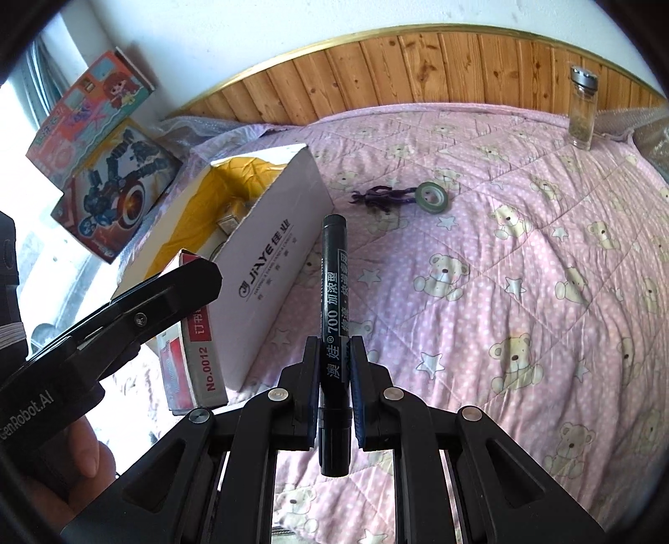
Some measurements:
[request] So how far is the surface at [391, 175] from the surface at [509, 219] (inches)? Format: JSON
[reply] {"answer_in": 8.2}
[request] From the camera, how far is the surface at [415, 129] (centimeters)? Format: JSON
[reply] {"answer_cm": 46.9}
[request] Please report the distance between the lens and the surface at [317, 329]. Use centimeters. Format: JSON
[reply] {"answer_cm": 28.7}
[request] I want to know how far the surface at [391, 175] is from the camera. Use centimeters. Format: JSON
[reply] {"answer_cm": 40.2}
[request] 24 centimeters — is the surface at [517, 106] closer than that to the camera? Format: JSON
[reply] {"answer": false}
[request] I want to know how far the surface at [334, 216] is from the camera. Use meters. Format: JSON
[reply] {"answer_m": 0.142}
